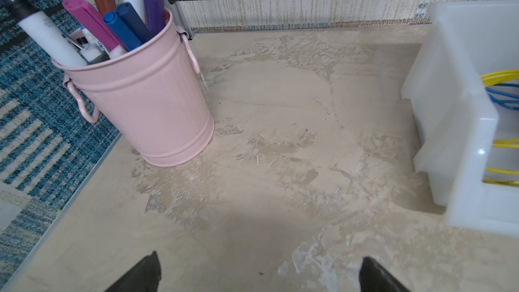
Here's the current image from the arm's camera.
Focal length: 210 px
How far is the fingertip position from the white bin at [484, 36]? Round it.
28 centimeters.

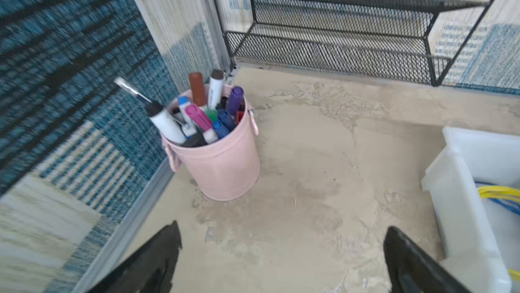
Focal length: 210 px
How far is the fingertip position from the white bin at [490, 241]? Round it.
19 centimeters.

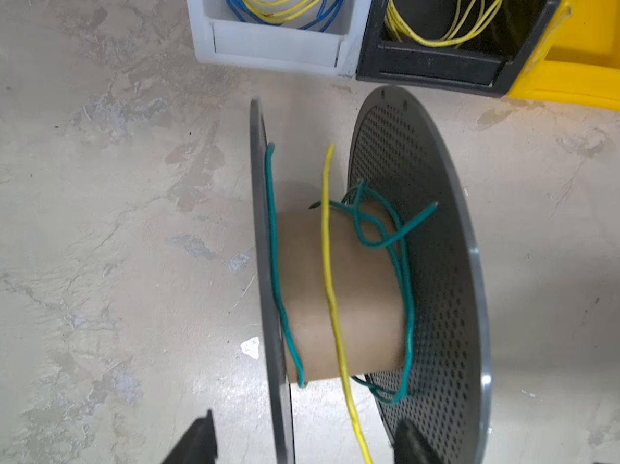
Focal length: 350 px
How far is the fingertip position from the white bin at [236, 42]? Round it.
25 centimeters.

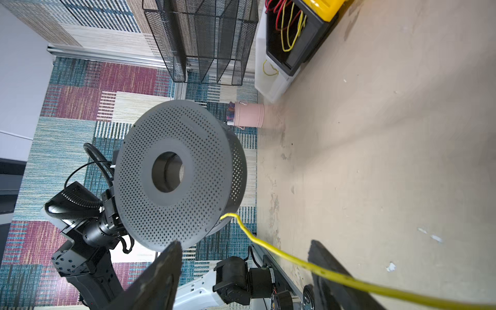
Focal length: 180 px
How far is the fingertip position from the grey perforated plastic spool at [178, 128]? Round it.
19 centimeters.

